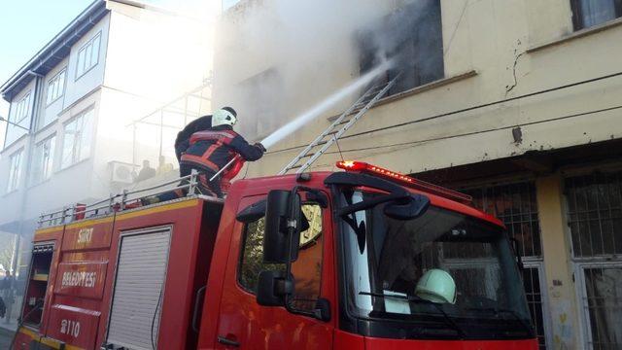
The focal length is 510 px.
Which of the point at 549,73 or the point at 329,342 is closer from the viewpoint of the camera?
the point at 329,342

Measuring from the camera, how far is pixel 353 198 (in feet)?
8.64

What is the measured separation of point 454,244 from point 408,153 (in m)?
3.63

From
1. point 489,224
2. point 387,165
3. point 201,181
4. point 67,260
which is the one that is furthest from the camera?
point 387,165

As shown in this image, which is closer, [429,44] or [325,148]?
[325,148]

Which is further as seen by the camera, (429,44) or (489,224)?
(429,44)

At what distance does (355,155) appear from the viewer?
7.31 m

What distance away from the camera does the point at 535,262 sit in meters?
5.81

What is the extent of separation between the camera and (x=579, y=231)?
18.2 ft

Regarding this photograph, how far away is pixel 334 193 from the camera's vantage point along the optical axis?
2629mm

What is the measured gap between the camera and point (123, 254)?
161 inches

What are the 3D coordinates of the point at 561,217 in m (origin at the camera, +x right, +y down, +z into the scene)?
(2.75, 0.46, 5.60)

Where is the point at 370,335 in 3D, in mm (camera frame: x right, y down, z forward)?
(266, 716, 2268)

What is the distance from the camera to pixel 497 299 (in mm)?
3012

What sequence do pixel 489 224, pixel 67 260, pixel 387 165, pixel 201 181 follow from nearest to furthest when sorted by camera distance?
pixel 489 224
pixel 201 181
pixel 67 260
pixel 387 165

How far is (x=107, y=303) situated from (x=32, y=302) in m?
2.54

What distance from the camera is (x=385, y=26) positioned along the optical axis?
758 cm

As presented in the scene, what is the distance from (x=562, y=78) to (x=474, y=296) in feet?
11.0

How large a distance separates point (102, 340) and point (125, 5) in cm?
1454

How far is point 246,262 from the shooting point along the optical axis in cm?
300

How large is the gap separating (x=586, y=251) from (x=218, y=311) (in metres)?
4.26

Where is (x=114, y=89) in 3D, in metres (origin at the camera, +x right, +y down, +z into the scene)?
(-5.95, -2.57, 15.41)

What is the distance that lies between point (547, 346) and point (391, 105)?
348cm
